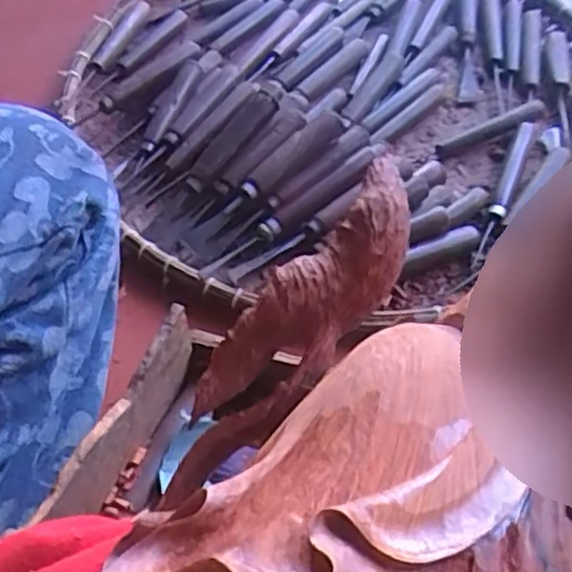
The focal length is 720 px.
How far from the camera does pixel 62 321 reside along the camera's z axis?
395 millimetres

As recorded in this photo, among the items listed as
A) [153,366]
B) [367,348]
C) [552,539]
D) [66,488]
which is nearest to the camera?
[552,539]

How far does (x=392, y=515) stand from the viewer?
0.165m

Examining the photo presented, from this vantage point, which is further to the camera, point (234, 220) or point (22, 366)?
point (234, 220)

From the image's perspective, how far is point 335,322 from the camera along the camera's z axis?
243 millimetres

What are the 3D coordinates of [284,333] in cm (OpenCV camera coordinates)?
(-0.1, 1.6, 24.0)

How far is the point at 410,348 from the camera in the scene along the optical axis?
0.663 ft

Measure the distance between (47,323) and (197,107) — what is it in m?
0.322

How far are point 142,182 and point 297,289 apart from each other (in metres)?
0.422

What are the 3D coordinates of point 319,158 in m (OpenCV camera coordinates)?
(0.027, -0.103, 0.598)

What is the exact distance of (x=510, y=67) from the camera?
2.340 feet

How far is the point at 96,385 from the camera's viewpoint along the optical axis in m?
0.459

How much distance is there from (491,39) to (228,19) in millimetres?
265

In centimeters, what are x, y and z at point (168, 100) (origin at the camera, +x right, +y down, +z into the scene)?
(-10.6, -16.6, 65.5)

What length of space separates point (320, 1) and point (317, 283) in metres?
0.598

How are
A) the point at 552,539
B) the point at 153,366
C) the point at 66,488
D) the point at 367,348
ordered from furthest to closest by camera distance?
the point at 153,366 > the point at 66,488 > the point at 367,348 > the point at 552,539

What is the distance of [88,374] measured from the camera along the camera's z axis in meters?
0.461

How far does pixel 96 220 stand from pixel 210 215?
0.189 meters

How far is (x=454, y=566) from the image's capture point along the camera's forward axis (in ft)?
0.537

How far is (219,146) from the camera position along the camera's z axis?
0.618 m

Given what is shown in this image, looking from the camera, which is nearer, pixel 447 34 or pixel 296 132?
pixel 296 132

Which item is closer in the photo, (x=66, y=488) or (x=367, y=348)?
(x=367, y=348)

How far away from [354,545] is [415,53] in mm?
632
